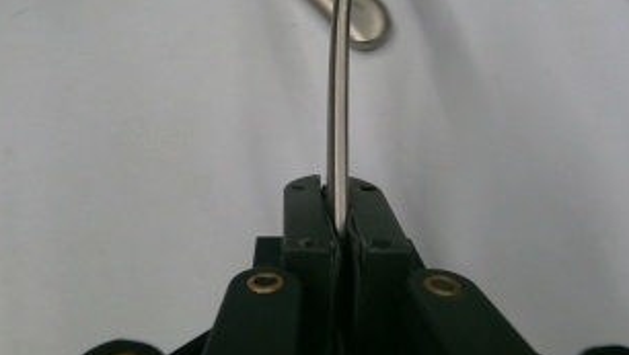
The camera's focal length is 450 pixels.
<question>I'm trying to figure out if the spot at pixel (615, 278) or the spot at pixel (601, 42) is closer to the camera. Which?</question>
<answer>the spot at pixel (615, 278)</answer>
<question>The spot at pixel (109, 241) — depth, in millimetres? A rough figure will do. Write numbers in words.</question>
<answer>one hundred thirty-five millimetres</answer>
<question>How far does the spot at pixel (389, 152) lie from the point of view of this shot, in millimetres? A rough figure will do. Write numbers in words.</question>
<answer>one hundred forty-one millimetres</answer>
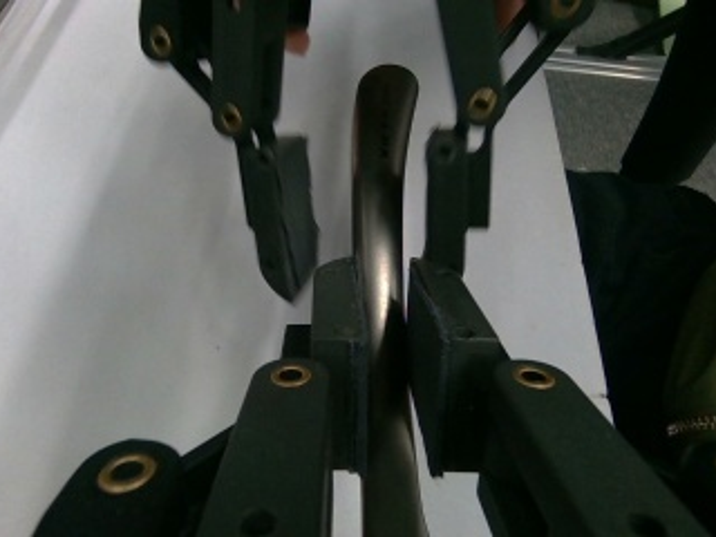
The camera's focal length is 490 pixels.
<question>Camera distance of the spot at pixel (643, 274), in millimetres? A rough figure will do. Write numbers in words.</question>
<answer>two hundred sixty-five millimetres</answer>
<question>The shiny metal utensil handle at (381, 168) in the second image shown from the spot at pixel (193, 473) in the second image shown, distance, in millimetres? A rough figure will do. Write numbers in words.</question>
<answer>seventy-seven millimetres</answer>
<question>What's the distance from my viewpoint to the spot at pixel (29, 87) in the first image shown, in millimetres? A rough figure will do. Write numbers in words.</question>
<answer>one hundred fifty-two millimetres</answer>
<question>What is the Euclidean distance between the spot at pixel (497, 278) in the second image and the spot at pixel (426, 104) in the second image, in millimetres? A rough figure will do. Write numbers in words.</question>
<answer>ninety millimetres</answer>
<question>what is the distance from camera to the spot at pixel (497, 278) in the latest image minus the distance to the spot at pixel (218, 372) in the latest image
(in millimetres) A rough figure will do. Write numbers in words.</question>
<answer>twenty-five millimetres</answer>
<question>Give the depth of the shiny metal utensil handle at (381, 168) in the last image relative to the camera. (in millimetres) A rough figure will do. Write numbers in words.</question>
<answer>one hundred thirteen millimetres</answer>
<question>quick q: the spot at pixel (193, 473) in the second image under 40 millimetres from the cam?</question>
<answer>nope</answer>
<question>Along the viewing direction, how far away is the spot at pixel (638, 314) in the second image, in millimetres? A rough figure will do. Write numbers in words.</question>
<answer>two hundred fifty-seven millimetres</answer>
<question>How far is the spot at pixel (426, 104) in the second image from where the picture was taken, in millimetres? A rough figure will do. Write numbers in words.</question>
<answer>two hundred twenty-two millimetres</answer>
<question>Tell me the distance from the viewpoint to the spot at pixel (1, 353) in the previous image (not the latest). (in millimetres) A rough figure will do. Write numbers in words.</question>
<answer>one hundred twenty-five millimetres</answer>
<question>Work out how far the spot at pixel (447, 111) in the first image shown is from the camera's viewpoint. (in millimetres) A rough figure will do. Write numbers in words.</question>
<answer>one hundred forty-four millimetres</answer>
